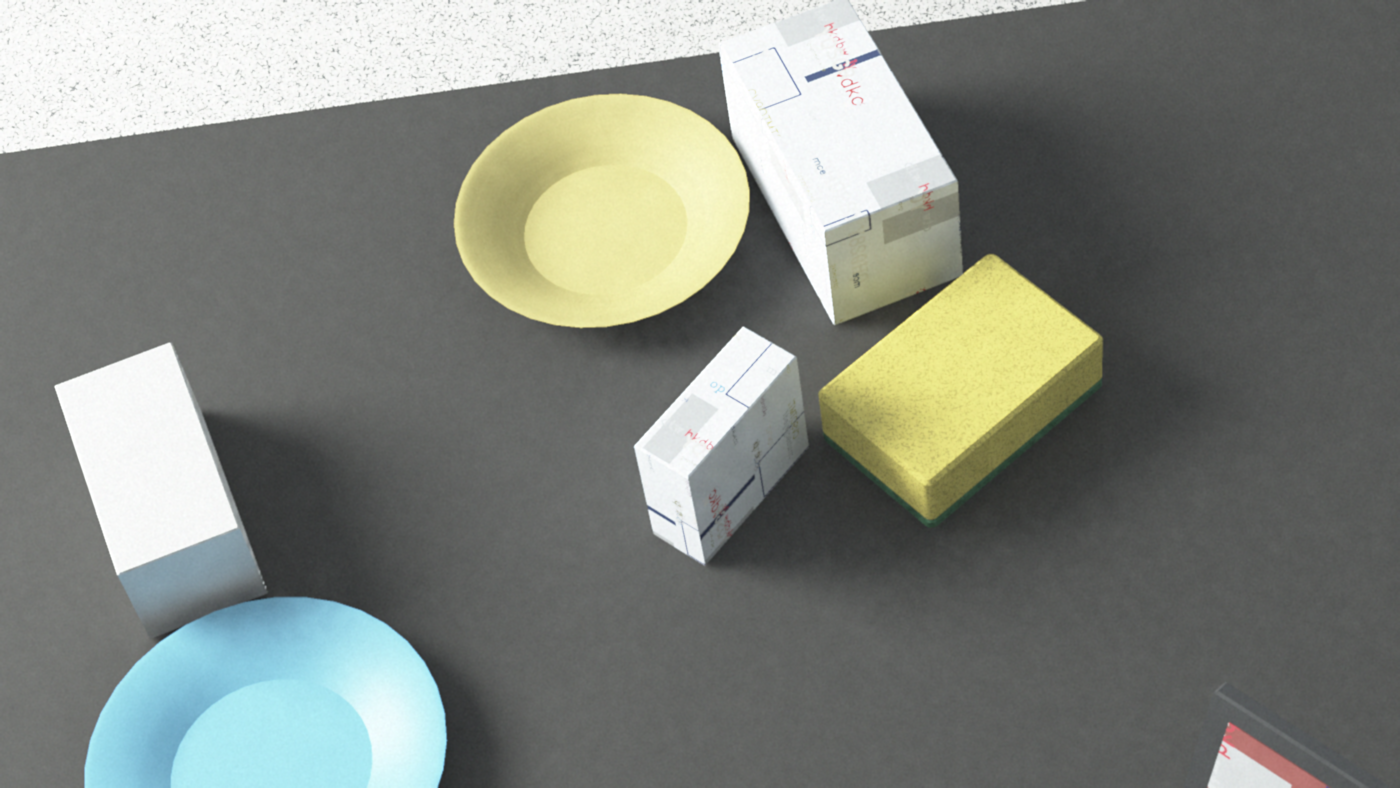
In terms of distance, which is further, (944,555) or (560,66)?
(560,66)

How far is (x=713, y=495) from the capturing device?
1.324 meters

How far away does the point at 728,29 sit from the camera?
2.557 metres

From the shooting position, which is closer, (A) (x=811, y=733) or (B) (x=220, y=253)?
(A) (x=811, y=733)

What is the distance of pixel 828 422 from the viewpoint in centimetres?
136.7

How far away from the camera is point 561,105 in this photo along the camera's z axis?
1.496m

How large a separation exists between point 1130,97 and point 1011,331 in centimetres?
18.6

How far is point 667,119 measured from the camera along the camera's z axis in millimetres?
1487

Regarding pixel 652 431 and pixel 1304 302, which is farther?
pixel 1304 302

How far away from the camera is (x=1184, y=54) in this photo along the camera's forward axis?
1.499 metres

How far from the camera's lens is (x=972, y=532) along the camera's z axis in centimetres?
134.9

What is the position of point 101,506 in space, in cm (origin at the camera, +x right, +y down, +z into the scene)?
(-27.1, 5.1, 133.9)

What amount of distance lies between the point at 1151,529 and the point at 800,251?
0.225 m

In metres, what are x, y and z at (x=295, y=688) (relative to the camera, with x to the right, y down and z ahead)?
(-0.183, 0.133, 1.335)

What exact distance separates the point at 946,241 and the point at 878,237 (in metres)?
0.041

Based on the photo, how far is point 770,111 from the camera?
4.626 ft

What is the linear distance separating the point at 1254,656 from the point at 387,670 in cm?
38.4
